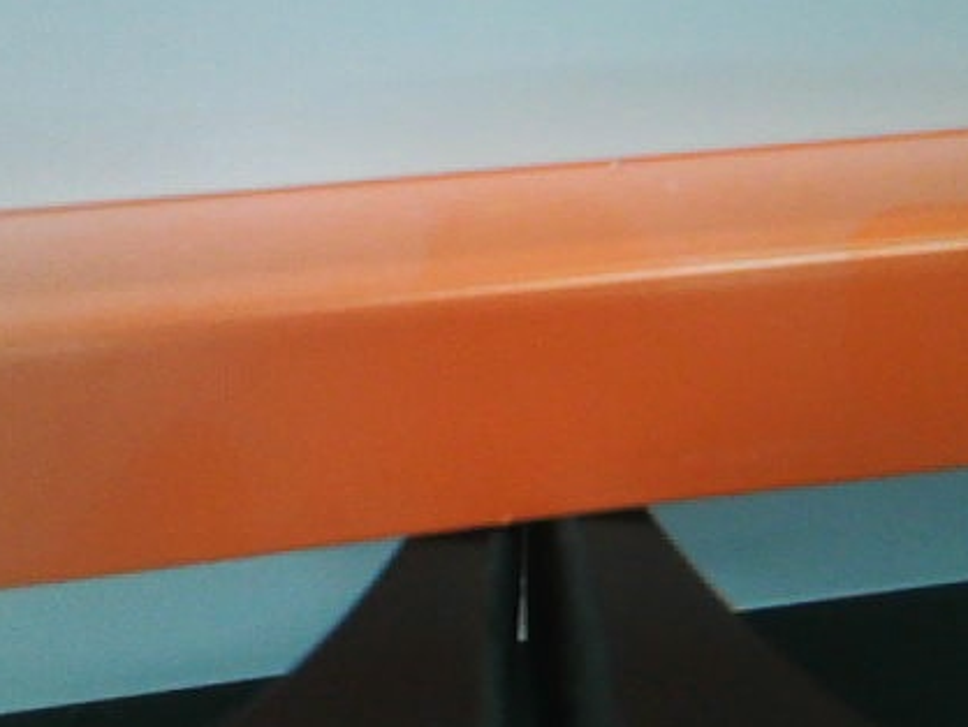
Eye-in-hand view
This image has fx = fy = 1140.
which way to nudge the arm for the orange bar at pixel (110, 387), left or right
left

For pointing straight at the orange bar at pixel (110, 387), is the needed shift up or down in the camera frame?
up

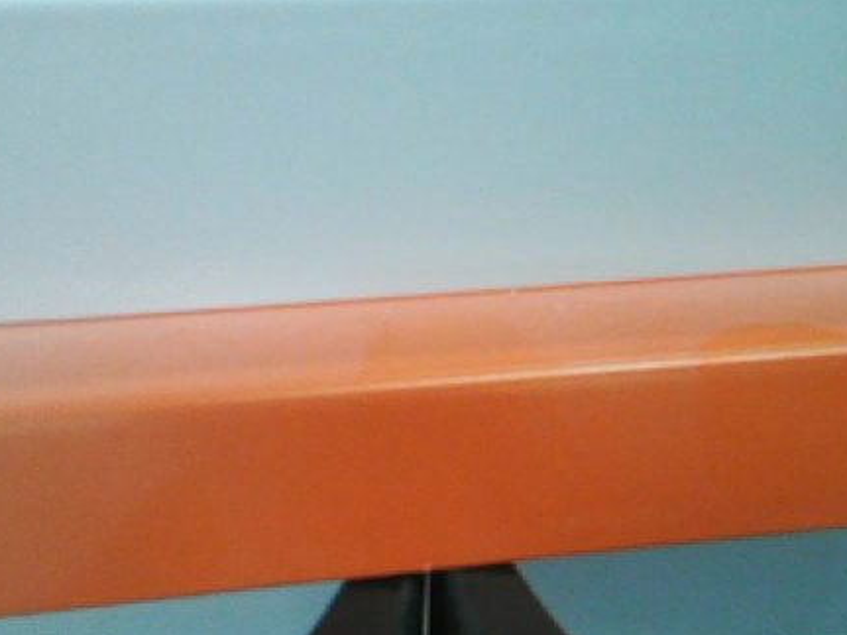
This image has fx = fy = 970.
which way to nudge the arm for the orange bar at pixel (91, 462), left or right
left

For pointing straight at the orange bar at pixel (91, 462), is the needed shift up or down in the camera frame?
up

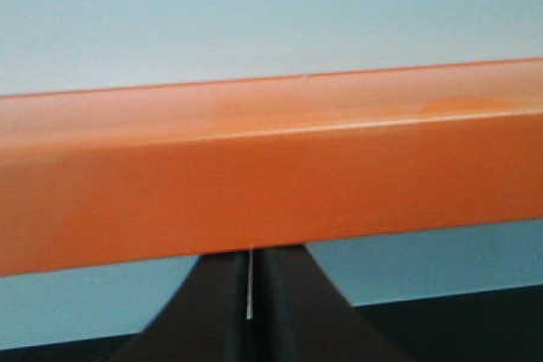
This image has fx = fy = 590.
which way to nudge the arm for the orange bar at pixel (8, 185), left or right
left

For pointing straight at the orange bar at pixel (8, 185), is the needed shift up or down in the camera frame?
up

